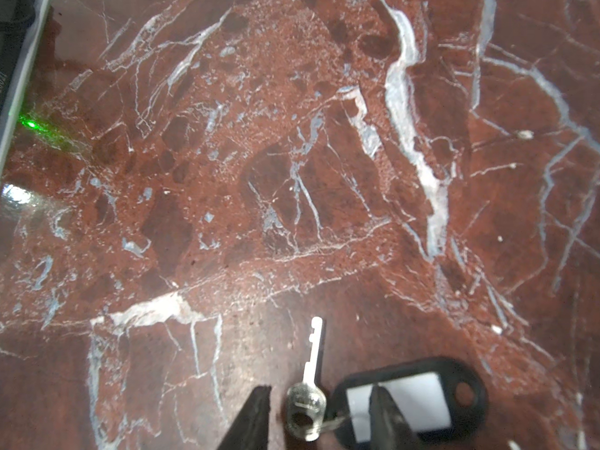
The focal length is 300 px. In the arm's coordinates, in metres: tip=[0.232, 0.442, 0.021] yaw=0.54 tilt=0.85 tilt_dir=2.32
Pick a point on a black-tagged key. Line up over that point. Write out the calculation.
Black-tagged key: at (305, 410)
Spot straight below the gripper: (318, 396)
Offset right in the picture ≈ -0.005 m
Offset up in the picture ≈ -0.004 m
Picture right, in the arm's axes = (cos(yaw), sin(yaw)) = (cos(0.54), sin(0.54)) = (0.858, 0.514)
Picture up, in the arm's axes = (-sin(yaw), cos(yaw)) = (-0.514, 0.858)
Move = offset right × picture right + offset up × picture up = -0.005 × (0.858, 0.514) + (-0.004) × (-0.514, 0.858) = (-0.002, -0.006) m
New position = tip + move = (0.232, 0.442) + (-0.002, -0.006) = (0.230, 0.436) m
Distance to move = √((-0.002)² + (-0.006)²) = 0.006 m
Lined up already (within 0.02 m)? 0.006 < 0.02, so yes
